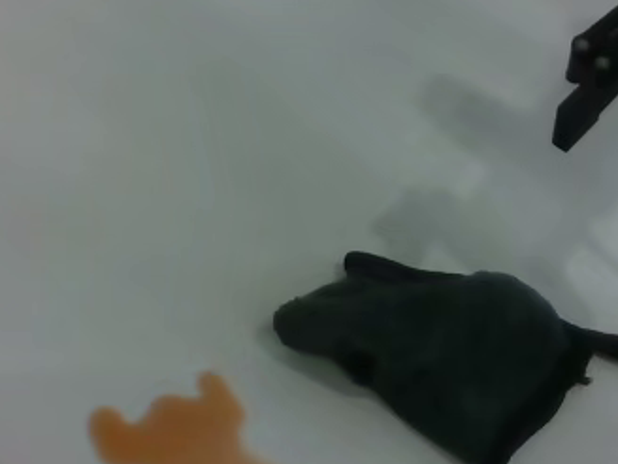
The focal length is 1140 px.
[request] How far off is pixel (385, 293) from whoever took this picture (m)? Format: JSON
[reply] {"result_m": 0.421}
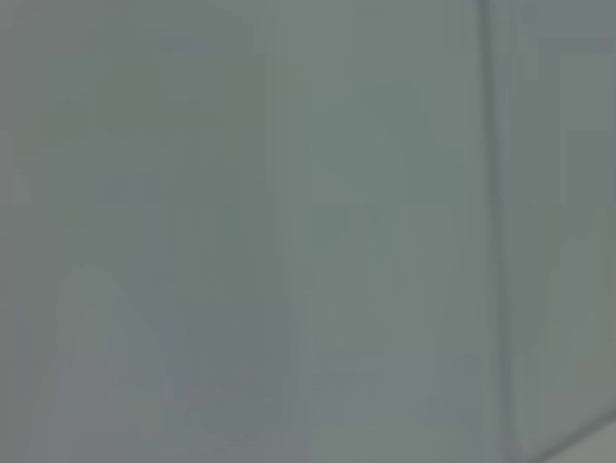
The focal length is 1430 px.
[request] How far off is pixel (71, 229) from whoever took this picture (m)? Format: JSON
[reply] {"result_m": 0.514}
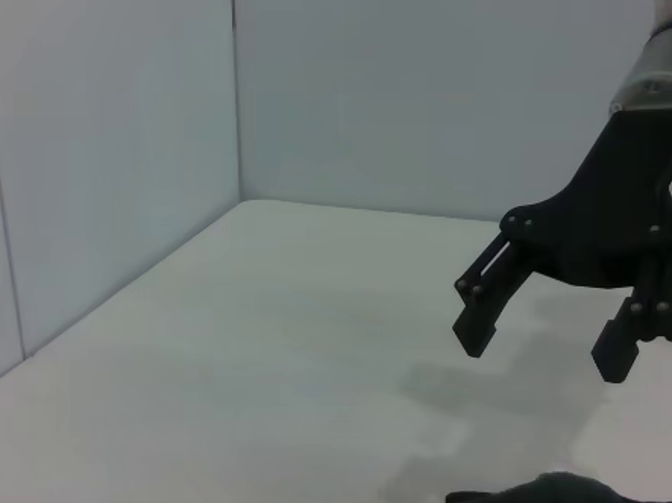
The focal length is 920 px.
[request] How far off is pixel (521, 408) from whoever took this picture (m)? Format: JSON
[reply] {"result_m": 0.609}
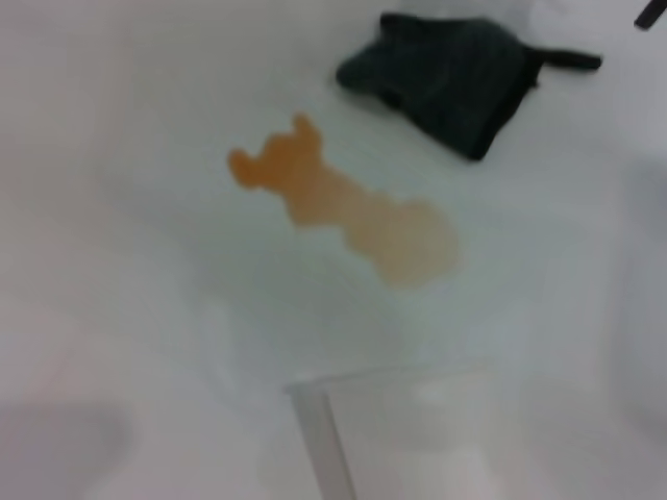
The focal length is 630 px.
[request] How far off is pixel (465, 230) from whoever took this picture (m)? Format: JSON
[reply] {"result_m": 0.353}
